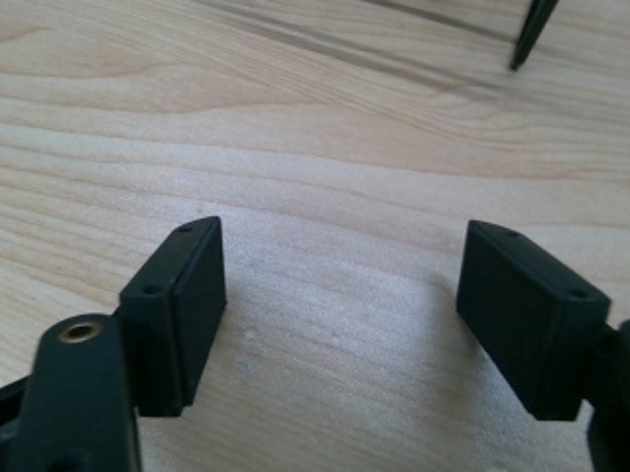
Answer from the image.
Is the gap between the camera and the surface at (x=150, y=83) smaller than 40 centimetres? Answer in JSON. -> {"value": true}
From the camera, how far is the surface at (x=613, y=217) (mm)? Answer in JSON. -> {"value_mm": 123}
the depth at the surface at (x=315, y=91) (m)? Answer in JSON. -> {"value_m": 0.143}
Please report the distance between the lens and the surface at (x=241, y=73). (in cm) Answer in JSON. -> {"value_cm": 14.7}
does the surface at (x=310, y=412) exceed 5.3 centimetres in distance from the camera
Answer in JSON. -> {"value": true}
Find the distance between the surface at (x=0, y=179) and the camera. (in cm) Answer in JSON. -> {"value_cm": 12.4}
